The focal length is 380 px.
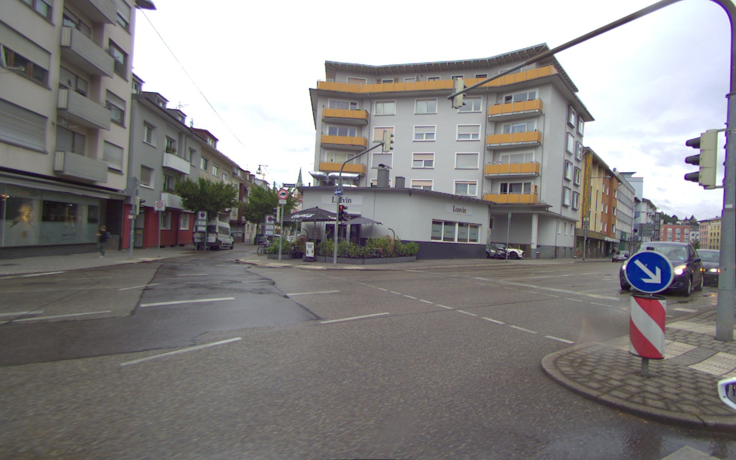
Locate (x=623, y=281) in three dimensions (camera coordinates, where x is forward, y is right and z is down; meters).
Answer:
(4.10, 2.75, 0.51)

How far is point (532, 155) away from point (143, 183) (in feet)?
108

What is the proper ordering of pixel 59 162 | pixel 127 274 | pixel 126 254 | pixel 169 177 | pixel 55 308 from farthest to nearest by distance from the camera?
pixel 169 177, pixel 126 254, pixel 59 162, pixel 127 274, pixel 55 308

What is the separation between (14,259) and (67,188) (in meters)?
4.71

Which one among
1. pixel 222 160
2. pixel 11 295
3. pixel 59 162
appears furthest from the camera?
pixel 222 160

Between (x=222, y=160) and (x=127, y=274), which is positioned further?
(x=222, y=160)

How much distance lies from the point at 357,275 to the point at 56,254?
15.5 metres

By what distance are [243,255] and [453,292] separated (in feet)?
59.4

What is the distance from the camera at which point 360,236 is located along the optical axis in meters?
24.4

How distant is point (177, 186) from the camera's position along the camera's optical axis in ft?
95.5

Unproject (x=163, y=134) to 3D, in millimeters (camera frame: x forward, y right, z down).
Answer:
(29670, -16278, -7433)

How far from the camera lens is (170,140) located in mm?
32396

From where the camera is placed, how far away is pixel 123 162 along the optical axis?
79.1ft

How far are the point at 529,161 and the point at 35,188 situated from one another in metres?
35.0

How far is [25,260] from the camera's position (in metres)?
15.4

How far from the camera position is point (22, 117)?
16215 millimetres

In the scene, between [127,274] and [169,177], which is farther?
[169,177]

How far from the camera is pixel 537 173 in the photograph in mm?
35147

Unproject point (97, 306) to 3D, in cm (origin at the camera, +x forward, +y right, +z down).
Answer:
(721, -523, 136)

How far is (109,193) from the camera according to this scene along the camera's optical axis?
76.0ft

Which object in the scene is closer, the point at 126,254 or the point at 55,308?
the point at 55,308

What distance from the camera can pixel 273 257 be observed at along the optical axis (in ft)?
77.8

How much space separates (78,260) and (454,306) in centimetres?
1705
